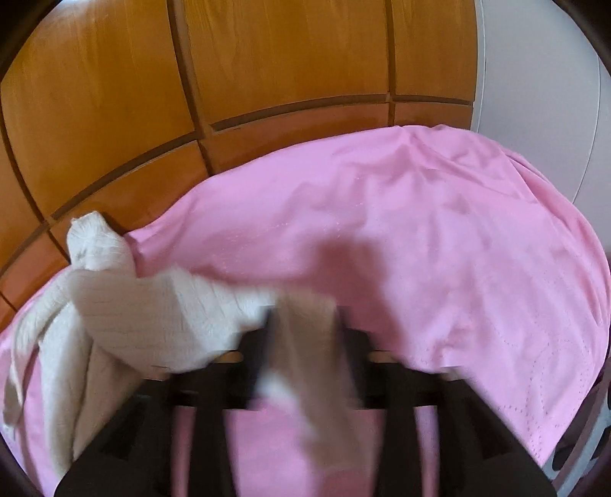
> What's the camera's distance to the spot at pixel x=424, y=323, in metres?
0.217 m, roughly.
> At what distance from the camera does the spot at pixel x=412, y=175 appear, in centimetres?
About 37.5 cm from the camera.
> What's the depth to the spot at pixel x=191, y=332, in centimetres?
The spot at pixel x=191, y=332 sits about 22.0 cm away.
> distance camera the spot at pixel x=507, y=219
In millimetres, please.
I'd say 294 mm.
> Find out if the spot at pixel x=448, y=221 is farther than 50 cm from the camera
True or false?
false
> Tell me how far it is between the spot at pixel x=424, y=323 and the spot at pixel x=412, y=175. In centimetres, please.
I get 27.3 cm.
